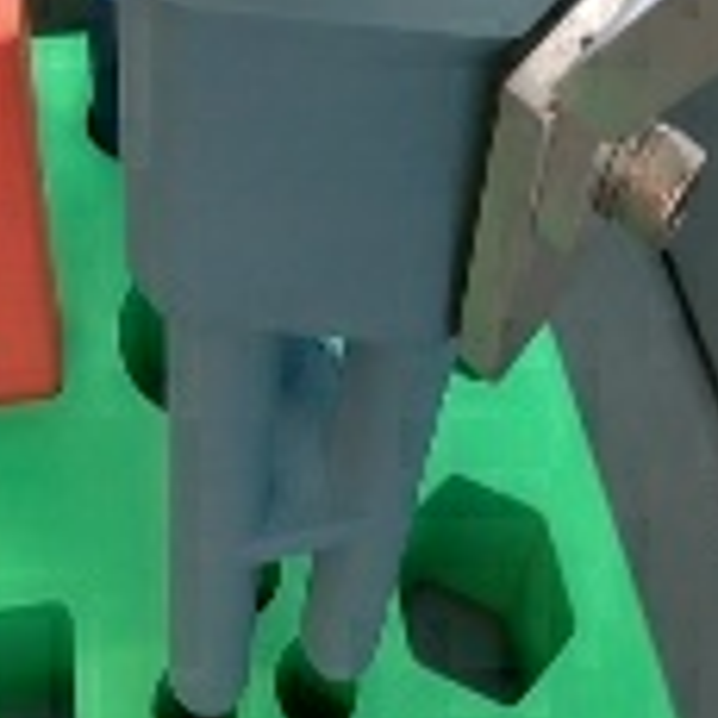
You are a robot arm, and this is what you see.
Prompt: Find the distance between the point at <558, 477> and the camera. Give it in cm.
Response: The z-distance from the camera to the point at <558, 477> is 29.6 centimeters.

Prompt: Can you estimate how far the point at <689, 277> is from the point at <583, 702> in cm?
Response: Going straight from the point at <583, 702> to the point at <689, 277> covers 18.0 centimeters.

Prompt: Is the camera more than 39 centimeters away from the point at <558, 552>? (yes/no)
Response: No.

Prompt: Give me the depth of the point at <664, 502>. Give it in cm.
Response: Looking through the camera, the point at <664, 502> is about 35.9 centimeters away.

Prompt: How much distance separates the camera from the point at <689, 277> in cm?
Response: The estimated depth of the point at <689, 277> from the camera is 40.1 centimeters.

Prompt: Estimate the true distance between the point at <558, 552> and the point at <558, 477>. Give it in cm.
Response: Going straight from the point at <558, 552> to the point at <558, 477> covers 1.9 centimeters.

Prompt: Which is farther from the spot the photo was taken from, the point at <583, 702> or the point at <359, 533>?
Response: Comparing the point at <359, 533> and the point at <583, 702>, the more distant object is the point at <583, 702>.

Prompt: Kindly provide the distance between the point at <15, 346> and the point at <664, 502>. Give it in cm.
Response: The point at <664, 502> lies at a distance from the point at <15, 346> of about 22.8 centimeters.

